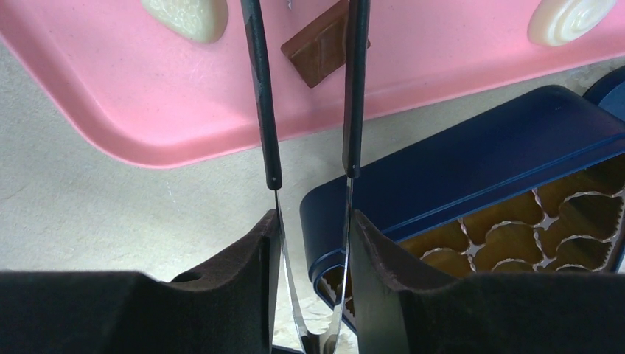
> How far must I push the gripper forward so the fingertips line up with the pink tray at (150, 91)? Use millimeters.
46 millimeters
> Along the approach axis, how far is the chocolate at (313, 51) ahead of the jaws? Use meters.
0.046 meters
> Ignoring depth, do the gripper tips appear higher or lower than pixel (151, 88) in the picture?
lower
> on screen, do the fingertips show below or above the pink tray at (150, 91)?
below
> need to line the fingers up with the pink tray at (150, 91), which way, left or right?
left
